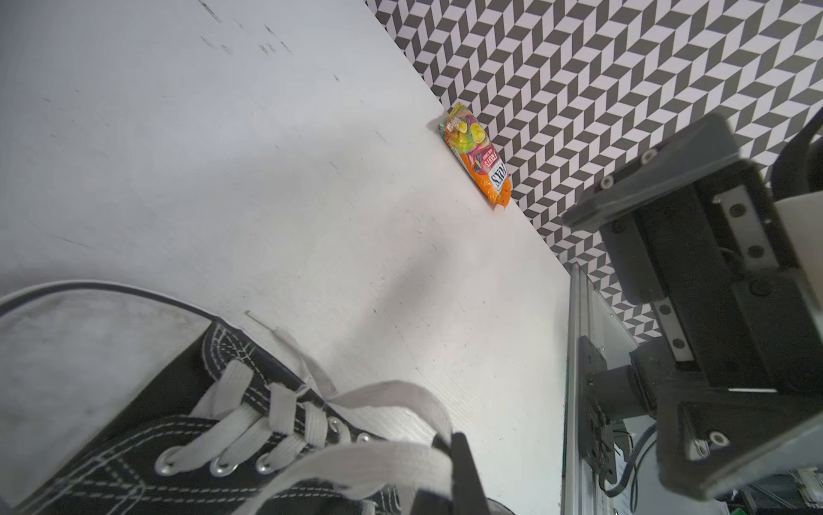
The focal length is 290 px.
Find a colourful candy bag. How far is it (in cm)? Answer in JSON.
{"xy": [464, 134], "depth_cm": 43.9}
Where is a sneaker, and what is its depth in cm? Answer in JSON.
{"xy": [158, 417], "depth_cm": 12.5}
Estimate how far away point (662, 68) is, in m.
0.42
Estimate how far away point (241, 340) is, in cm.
15.1
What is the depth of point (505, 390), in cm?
31.4
